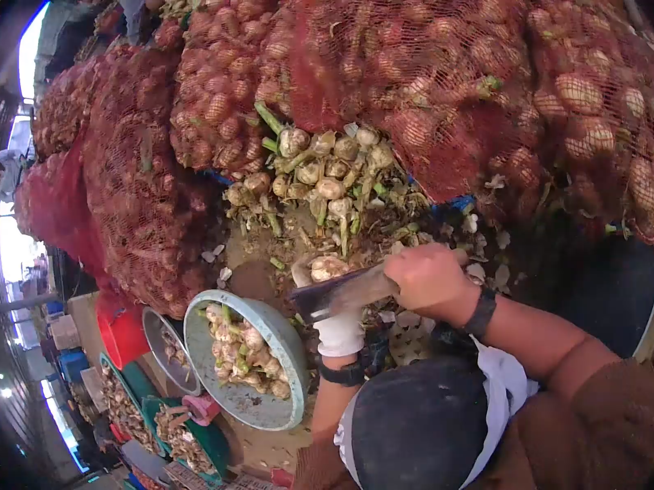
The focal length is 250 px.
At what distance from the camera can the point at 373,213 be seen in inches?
19.77

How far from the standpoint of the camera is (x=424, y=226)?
1.553 feet

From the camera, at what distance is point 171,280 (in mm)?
536

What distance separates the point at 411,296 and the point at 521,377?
166 millimetres

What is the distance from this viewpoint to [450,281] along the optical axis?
26.1 centimetres

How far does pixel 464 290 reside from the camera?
26.1cm

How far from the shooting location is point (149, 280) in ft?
1.713

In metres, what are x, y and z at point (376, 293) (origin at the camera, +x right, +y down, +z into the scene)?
(0.059, 0.058, 0.291)

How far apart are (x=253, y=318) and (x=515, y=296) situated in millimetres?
537

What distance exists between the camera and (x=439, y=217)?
18.22 inches

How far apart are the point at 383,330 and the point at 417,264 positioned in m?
0.243

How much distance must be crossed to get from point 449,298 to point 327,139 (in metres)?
0.348

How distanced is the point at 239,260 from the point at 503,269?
646mm

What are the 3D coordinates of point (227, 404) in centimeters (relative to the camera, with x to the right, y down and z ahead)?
(-29.8, 46.1, 58.3)

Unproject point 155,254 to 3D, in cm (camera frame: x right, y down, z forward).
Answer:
(-40.4, 2.1, 49.0)

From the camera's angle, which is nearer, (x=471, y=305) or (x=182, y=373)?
(x=471, y=305)

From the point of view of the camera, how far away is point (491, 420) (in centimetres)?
11.8

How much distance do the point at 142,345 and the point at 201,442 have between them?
589 millimetres

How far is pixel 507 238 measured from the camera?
0.414 metres
